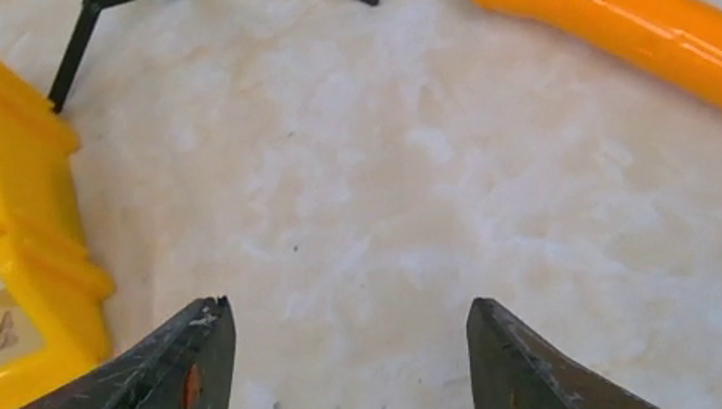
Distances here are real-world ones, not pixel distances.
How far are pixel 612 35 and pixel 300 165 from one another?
0.487 ft

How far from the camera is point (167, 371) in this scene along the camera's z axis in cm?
10.2

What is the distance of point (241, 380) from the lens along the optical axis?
0.304 m

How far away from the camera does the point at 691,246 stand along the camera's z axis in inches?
10.89

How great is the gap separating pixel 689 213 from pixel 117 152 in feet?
0.899

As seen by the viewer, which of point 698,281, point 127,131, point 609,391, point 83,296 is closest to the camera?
point 609,391

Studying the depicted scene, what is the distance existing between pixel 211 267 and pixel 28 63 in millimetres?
188

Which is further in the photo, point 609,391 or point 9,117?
point 9,117

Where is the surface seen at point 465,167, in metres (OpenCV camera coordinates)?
(0.046, -0.016, 0.316)

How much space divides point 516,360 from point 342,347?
7.74 inches

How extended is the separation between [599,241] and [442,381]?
85 mm

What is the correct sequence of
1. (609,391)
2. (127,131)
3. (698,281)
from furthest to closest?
1. (127,131)
2. (698,281)
3. (609,391)

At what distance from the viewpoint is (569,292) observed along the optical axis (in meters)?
0.282

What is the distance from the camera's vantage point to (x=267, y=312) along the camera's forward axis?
1.028 ft

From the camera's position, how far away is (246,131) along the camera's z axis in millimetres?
355

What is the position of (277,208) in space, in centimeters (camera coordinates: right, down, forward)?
(-3.9, 0.2, 33.3)

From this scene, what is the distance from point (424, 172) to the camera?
1.050ft

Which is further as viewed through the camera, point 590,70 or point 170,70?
point 170,70

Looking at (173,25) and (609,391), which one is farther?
(173,25)

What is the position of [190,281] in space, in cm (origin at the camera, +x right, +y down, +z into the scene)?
(-7.9, 3.6, 33.0)

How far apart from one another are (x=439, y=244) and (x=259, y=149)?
10.3cm

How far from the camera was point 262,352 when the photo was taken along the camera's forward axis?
1.005ft

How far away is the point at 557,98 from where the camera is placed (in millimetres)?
317
